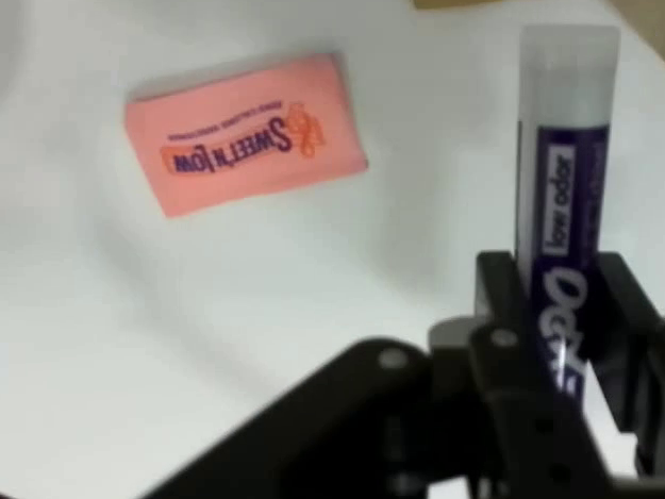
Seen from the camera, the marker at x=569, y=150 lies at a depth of 5.7 inches.
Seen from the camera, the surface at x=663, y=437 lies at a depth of 4.6 inches.
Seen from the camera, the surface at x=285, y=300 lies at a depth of 9.4 inches.
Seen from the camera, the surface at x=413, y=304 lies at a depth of 9.2 inches.
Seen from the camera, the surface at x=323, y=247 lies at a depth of 9.0 inches.
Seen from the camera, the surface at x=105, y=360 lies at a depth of 10.1 inches.
